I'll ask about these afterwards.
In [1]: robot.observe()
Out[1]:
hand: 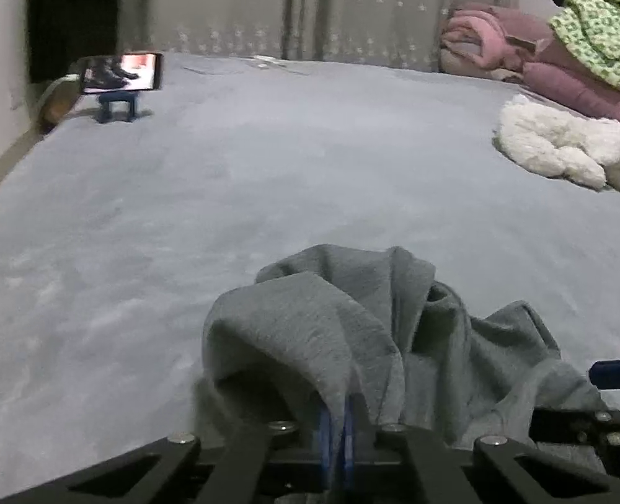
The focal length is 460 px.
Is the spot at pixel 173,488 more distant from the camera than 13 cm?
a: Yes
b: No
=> b
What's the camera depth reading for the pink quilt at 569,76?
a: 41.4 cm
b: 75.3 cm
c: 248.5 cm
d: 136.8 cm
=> d
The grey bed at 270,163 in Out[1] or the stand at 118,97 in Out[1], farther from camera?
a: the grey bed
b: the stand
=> b
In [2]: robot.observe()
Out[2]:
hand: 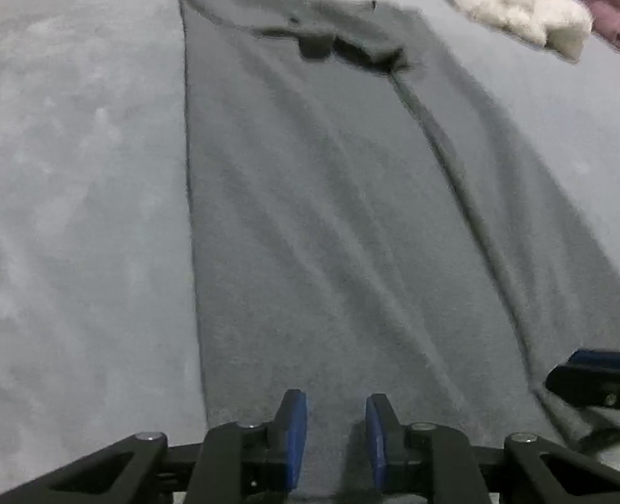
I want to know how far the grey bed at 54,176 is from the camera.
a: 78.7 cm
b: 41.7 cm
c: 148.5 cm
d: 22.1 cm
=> d
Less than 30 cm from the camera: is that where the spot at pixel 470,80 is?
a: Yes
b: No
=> b
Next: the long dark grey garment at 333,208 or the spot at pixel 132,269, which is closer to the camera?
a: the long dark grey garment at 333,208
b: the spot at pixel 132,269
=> b
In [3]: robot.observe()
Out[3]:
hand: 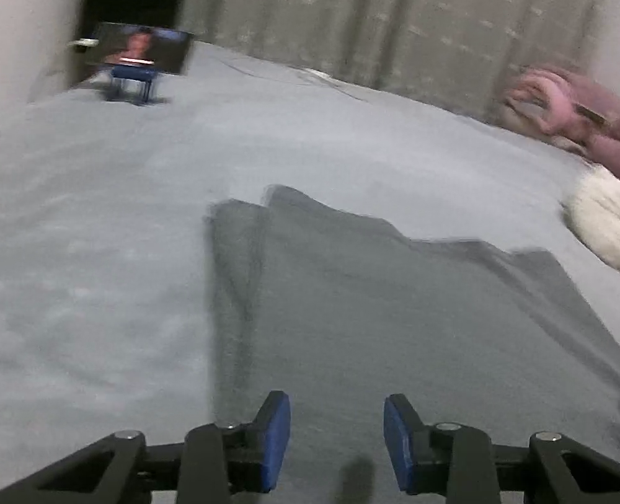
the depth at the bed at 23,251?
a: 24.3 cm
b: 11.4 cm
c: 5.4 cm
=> a
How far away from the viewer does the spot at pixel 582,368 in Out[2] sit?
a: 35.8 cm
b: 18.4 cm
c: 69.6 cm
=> b
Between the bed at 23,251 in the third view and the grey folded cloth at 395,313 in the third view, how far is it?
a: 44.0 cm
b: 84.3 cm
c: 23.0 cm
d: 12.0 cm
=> c
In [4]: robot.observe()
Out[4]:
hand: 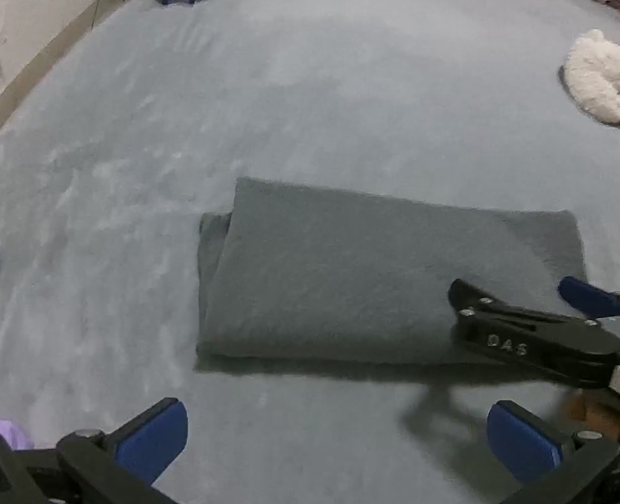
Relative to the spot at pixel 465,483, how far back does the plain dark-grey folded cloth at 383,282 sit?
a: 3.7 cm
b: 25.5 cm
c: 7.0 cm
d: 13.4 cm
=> c
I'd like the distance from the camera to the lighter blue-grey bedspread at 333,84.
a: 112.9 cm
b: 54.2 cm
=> b
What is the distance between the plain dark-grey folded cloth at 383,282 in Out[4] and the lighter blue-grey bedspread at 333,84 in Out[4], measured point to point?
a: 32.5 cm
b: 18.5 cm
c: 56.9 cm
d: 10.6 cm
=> a
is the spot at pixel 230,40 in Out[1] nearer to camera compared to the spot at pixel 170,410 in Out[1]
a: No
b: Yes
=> a
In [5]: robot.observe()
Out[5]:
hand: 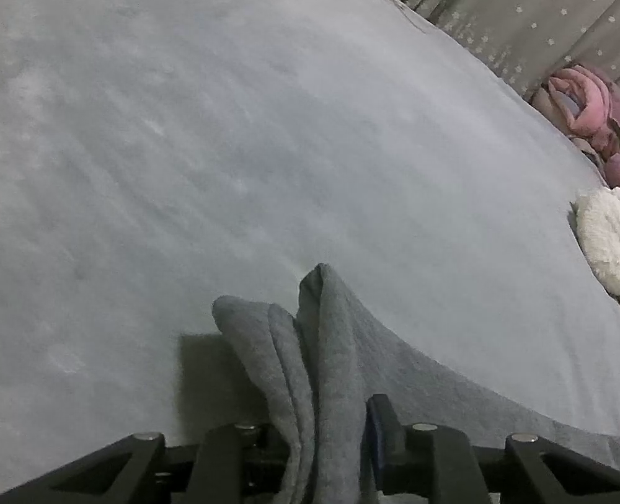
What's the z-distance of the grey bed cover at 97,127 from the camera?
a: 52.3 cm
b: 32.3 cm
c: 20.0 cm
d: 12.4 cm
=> c
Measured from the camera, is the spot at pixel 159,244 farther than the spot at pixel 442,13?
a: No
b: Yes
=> a
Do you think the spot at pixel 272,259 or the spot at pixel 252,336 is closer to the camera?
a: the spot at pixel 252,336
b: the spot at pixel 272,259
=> a
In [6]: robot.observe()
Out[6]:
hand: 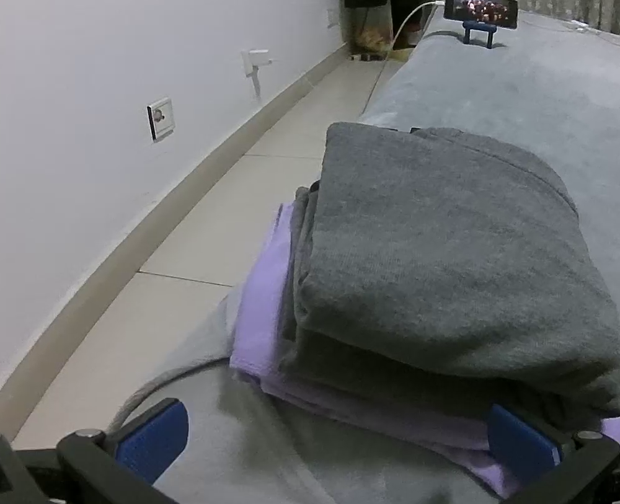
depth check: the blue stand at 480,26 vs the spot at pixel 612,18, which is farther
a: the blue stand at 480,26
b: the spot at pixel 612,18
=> b
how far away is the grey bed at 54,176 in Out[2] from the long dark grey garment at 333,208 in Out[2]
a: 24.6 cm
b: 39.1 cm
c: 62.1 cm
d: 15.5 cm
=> d
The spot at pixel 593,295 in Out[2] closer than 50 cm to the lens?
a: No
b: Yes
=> b
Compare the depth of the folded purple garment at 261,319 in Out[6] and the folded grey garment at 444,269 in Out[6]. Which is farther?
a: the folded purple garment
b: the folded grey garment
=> a
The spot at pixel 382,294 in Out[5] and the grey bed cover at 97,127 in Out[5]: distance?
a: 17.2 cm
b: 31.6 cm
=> a
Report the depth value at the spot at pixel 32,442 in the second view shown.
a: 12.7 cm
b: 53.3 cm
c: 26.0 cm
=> a
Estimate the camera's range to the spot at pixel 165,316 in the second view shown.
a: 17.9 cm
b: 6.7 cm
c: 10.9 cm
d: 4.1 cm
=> a
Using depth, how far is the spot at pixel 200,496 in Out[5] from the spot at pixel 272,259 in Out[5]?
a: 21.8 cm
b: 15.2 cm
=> b
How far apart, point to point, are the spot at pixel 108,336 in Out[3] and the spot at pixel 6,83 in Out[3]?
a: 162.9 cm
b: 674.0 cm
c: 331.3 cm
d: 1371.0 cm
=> a
